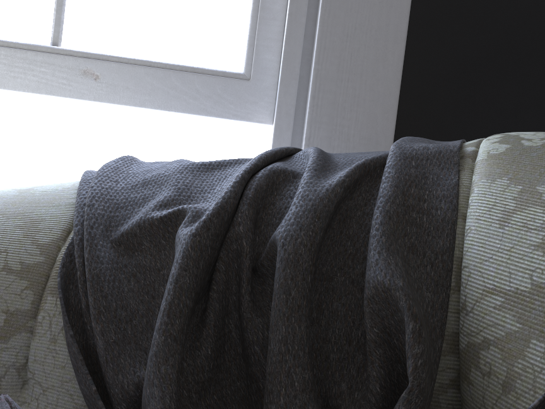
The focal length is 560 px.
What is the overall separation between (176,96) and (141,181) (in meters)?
0.57

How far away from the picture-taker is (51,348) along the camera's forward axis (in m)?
0.52

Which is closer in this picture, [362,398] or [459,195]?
[362,398]

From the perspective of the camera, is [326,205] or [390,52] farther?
[390,52]

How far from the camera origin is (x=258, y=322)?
478mm

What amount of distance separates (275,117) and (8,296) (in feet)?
2.27

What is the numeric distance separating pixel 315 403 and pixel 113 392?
0.17 m

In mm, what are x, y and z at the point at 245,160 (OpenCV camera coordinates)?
(-33, -53, 685)

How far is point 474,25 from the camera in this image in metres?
1.26

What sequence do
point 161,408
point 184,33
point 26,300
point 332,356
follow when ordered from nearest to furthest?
point 161,408 → point 332,356 → point 26,300 → point 184,33

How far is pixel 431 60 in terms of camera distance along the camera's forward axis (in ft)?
4.11

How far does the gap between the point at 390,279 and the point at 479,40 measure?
101 cm

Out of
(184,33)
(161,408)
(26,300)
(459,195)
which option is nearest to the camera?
(161,408)

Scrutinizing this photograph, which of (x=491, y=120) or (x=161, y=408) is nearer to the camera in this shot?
(x=161, y=408)

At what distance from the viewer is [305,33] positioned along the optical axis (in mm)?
1146

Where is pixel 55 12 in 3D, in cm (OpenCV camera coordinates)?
(-45, -40, 118)

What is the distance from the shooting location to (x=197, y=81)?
1.17 m

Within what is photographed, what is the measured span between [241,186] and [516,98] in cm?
95

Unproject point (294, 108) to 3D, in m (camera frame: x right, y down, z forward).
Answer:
(0.05, -0.19, 1.13)

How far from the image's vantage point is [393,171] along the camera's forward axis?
1.73 ft

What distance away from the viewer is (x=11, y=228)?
609 mm

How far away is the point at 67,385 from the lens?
0.51 meters

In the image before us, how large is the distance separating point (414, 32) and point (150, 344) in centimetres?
101
